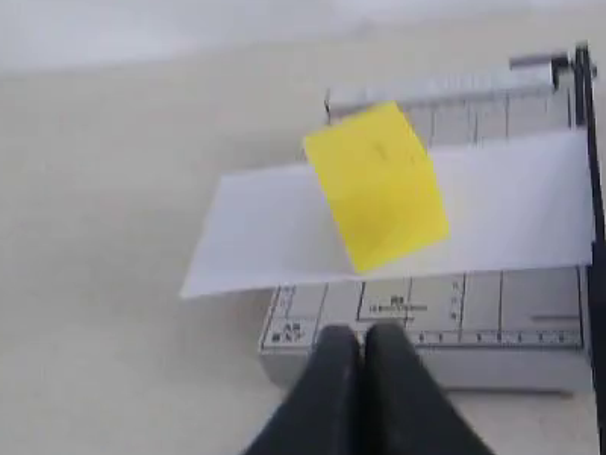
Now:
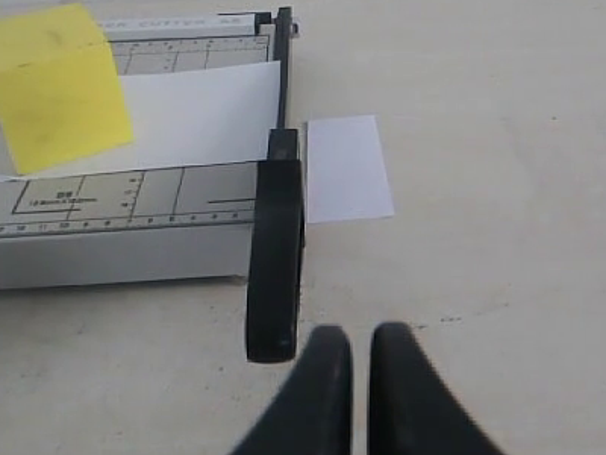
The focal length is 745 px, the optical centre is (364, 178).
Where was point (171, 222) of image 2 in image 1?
[500, 341]
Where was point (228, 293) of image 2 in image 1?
[557, 407]
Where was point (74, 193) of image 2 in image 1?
[406, 298]
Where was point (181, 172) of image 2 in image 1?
[500, 277]
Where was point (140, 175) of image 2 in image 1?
[461, 279]
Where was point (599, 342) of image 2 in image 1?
out of view
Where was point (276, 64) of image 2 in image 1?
[582, 134]
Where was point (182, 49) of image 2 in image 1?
[482, 115]
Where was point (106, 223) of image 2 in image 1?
[440, 338]
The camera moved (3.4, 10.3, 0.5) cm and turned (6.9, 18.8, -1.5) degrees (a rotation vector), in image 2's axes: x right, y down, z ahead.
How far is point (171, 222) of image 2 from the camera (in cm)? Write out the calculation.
In image 1: (500, 341)
Lens distortion: small
Without the rotation = (500, 341) rotated by (-6.9, -18.8, 1.5) degrees = (248, 438)
Disparity in y = 438 − 222 = 216 px
Pixels from centre = 438 − 178 = 260 px
Depth = (focal length × move down − pixels from centre × move ahead) ÷ disparity = (745 × 10.3 − 260 × 0.5) ÷ 216 = (7673.5 − 130) ÷ 216 = 7543.5 ÷ 216 = 34.9 cm
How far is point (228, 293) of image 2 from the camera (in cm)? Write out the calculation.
In image 1: (557, 407)
Lens distortion: small
Without the rotation = (557, 407) rotated by (-6.9, -18.8, 1.5) degrees = (304, 504)
Disparity in y = 504 − 293 = 211 px
Pixels from centre = 504 − 178 = 326 px
Depth = (focal length × move down − pixels from centre × move ahead) ÷ disparity = (745 × 10.3 − 326 × 0.5) ÷ 211 = (7673.5 − 163) ÷ 211 = 7510.5 ÷ 211 = 35.6 cm
